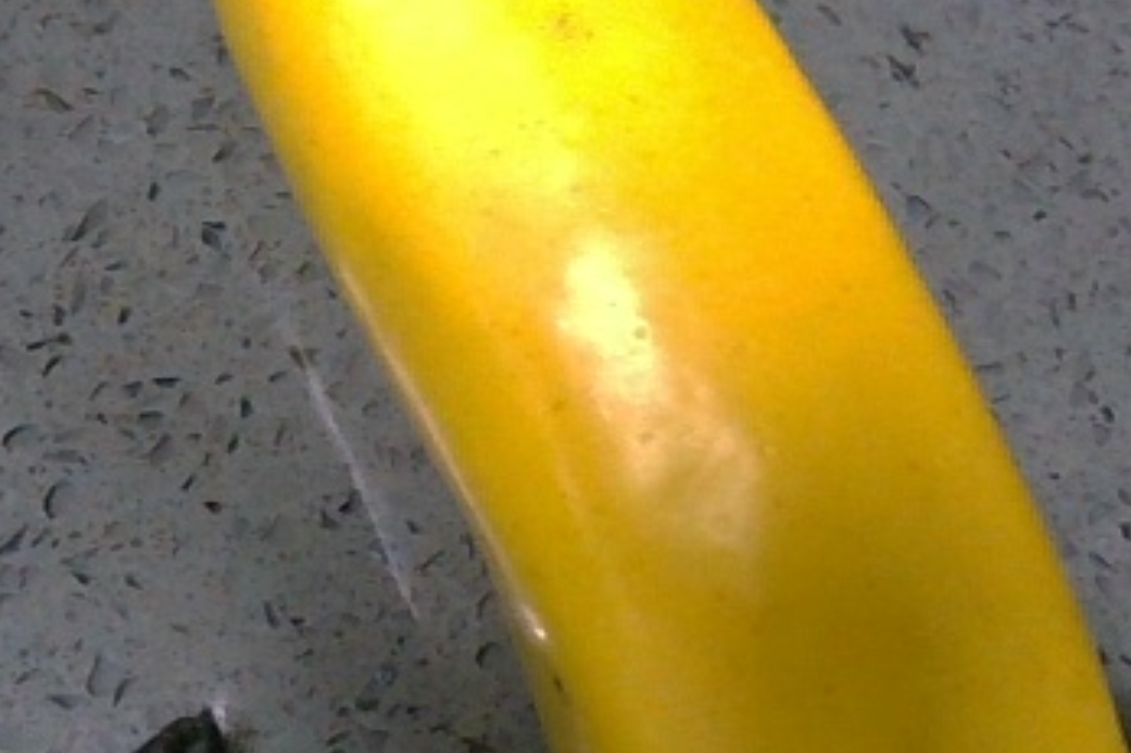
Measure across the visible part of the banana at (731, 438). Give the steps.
Actual span ~ 3.3 cm
Opposite edges: (473, 521), (966, 363)
Span in the image = sqrt((966 - 473)**2 + (521 - 363)**2) = 518 px
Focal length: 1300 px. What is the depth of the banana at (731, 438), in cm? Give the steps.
Distance from the camera = focal length * actual span / span in the image = 1300 * 3.3 / 518 = 8.3 cm
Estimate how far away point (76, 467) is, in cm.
10.9
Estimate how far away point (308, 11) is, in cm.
8.4
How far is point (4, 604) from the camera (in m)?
0.105
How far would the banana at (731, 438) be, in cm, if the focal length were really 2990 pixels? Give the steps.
Distance from the camera = focal length * actual span / span in the image = 2990 * 3.3 / 518 = 19.0 cm
